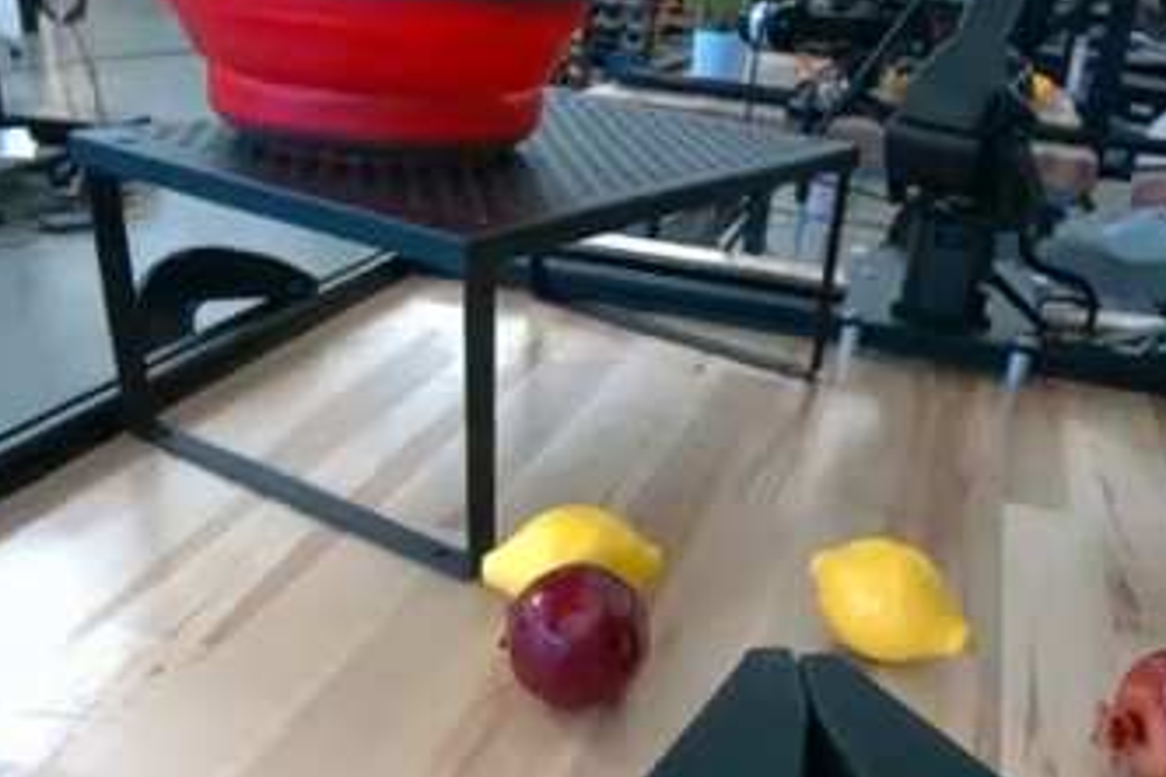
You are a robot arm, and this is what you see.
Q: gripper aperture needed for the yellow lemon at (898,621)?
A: ~2.0 inches
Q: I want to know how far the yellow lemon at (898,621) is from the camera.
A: ~16.2 inches
